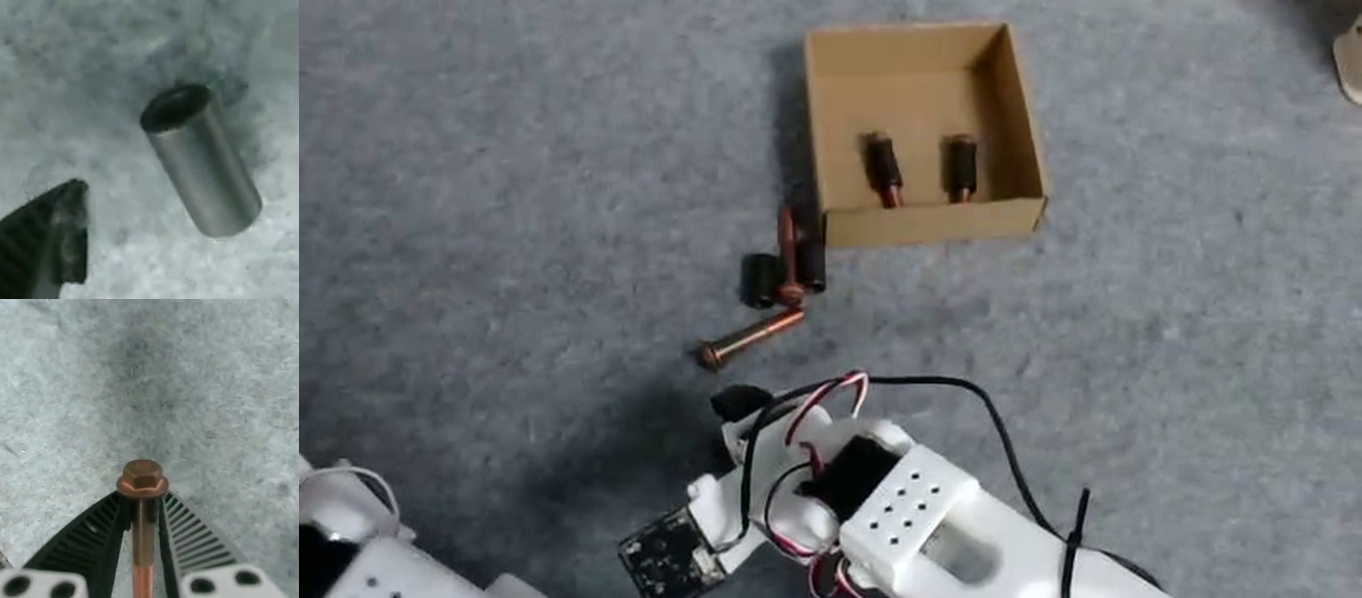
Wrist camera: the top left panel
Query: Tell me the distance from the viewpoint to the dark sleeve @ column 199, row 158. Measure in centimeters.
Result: 14.6 cm
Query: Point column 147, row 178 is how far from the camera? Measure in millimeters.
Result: 158 mm
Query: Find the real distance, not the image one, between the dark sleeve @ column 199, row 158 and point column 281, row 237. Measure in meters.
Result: 0.050 m
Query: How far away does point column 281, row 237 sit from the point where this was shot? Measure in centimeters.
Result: 18.3 cm
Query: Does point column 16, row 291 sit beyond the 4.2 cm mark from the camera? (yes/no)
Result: Yes
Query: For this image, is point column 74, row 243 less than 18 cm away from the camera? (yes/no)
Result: Yes
